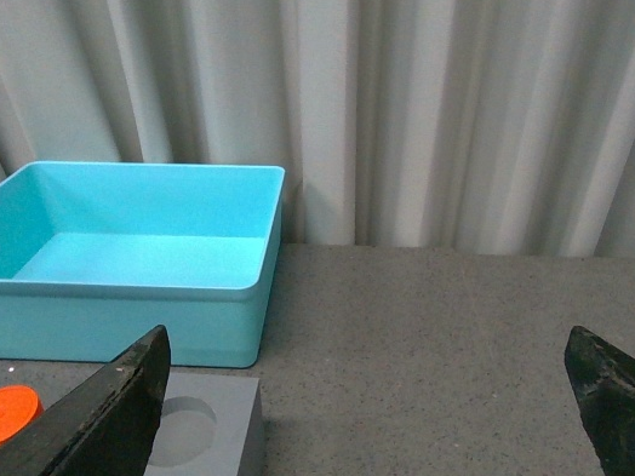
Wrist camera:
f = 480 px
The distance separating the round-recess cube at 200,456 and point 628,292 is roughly fifty centimetres.
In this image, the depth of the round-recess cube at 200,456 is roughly twenty-eight centimetres.
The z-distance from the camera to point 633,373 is eight centimetres.
